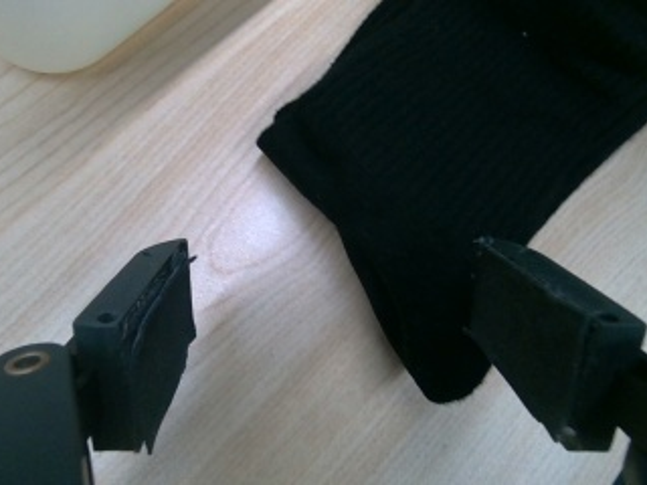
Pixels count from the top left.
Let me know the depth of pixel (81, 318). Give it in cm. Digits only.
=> 6.4
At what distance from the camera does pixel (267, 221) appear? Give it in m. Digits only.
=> 0.140
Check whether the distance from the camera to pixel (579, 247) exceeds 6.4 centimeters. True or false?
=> true
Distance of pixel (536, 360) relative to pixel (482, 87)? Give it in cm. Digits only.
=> 9.9
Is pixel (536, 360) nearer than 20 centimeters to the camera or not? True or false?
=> true
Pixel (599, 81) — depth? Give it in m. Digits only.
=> 0.150
